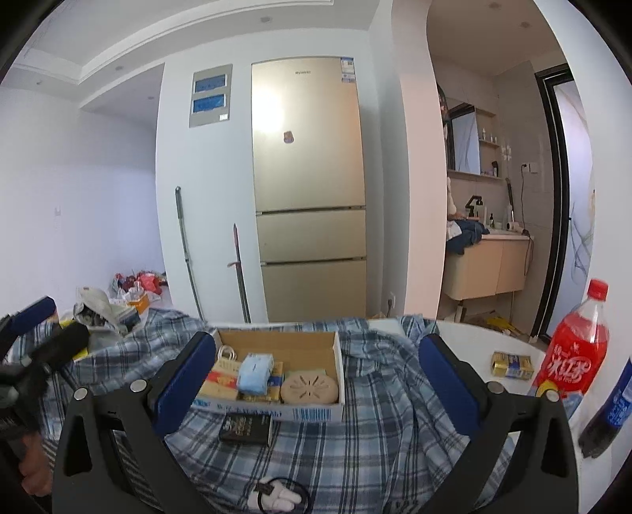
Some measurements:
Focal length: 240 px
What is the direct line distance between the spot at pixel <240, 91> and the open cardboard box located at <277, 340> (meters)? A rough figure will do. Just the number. 1.7
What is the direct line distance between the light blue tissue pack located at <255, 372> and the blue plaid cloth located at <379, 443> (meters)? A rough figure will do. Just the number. 0.2
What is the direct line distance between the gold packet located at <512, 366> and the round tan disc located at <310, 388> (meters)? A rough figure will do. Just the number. 0.3
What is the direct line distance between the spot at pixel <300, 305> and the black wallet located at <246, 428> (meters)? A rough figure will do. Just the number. 1.0
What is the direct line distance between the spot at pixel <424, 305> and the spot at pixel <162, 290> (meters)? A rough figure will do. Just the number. 3.1
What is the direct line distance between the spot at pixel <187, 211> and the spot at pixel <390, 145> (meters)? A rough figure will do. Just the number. 1.5
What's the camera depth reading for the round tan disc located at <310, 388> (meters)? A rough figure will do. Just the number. 0.3
